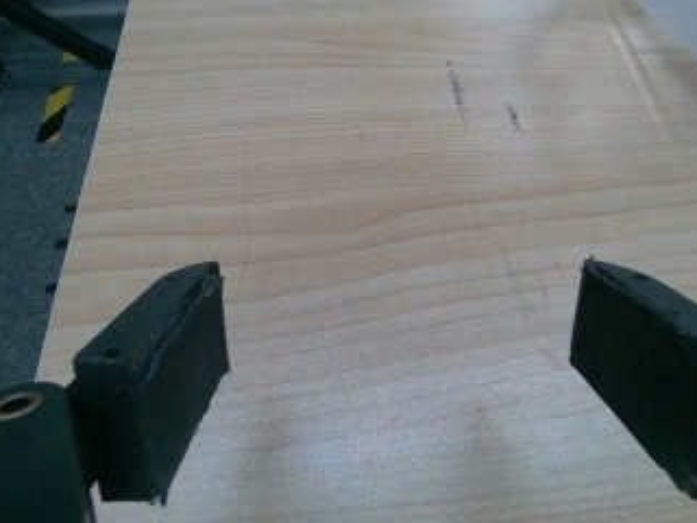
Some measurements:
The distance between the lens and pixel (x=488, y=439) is 13.4 cm.
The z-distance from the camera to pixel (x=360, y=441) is 13.4 cm.
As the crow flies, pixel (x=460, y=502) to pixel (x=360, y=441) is 3.1 cm.
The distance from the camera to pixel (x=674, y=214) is 17.4 cm.
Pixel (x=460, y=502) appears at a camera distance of 12.6 cm.
